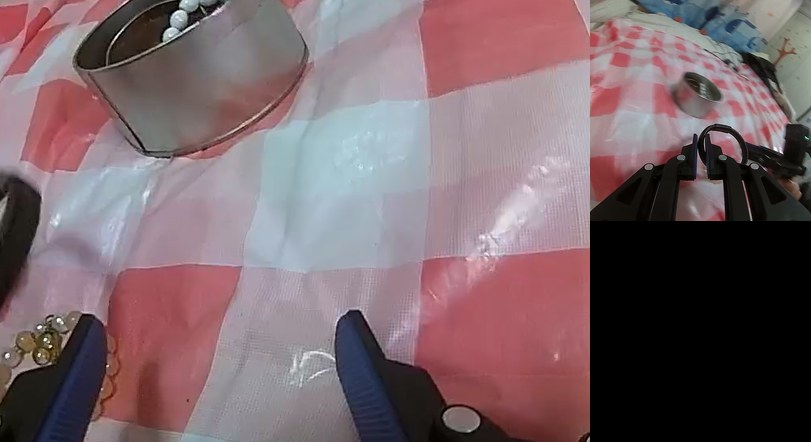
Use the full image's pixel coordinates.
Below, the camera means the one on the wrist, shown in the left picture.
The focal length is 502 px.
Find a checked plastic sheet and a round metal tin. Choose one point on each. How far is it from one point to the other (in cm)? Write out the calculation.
Checked plastic sheet: at (544, 63), depth ≈ 12.2 cm
Round metal tin: at (195, 81), depth ≈ 19.0 cm
Difference across the image ≈ 10.6 cm
Depth difference = 19.0 - 12.2 = 6.8 cm
Straight-line distance = √(difference across the image² + depth difference²) = √(10.6² + 6.8²) = 12.6 cm
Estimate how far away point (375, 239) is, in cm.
13.0
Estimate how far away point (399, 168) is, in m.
0.138
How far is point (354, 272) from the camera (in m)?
0.128
